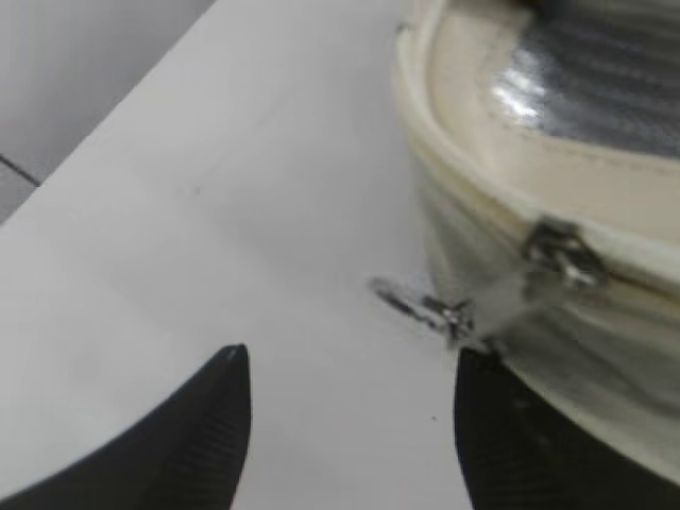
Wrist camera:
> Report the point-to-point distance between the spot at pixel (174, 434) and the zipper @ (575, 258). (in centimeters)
6.8 cm
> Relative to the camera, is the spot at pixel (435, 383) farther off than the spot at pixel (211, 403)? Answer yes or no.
Yes
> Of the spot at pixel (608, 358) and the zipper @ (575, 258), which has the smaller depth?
The zipper @ (575, 258)
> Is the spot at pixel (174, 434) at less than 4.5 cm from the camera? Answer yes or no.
No
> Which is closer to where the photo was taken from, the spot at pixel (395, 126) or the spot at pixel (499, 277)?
The spot at pixel (499, 277)
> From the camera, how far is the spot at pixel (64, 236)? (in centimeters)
30.3 cm
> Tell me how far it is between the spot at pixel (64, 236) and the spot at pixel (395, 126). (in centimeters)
19.9 cm
